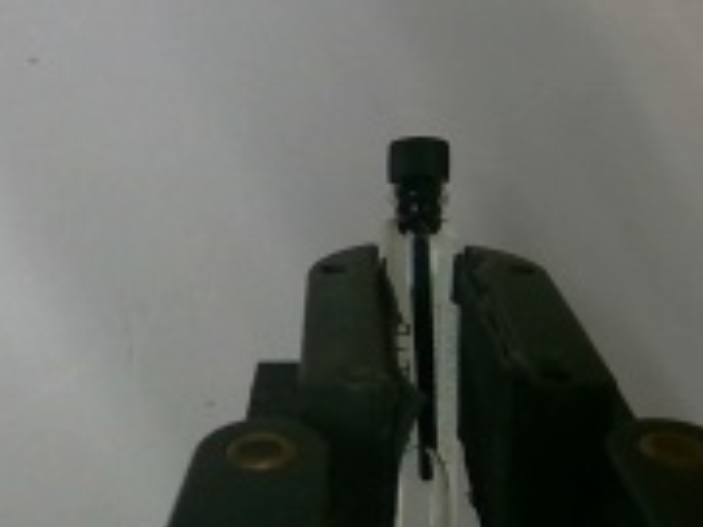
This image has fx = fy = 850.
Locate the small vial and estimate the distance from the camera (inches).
<423, 329>, 4 in
